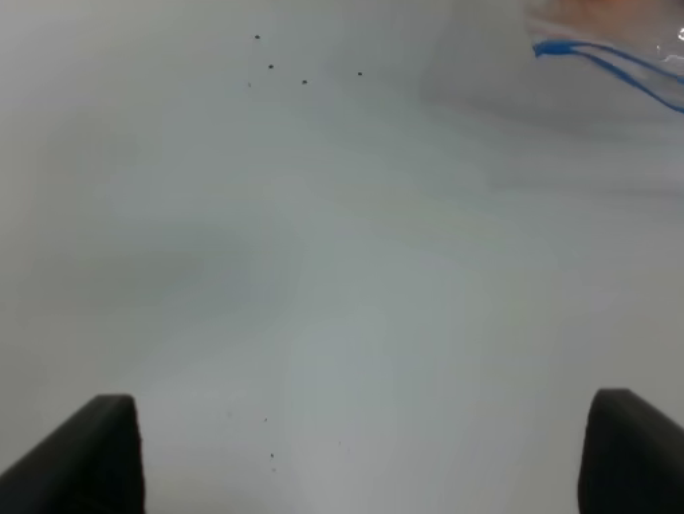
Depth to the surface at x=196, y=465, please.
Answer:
Somewhere near 15.7 in.
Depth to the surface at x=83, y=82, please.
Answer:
Somewhere near 18.3 in.
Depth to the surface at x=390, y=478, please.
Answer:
Somewhere near 15.6 in.
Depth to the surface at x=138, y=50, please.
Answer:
Somewhere near 18.7 in.
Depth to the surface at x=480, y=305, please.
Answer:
Somewhere near 17.1 in.
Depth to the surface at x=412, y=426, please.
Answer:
Somewhere near 16.1 in.
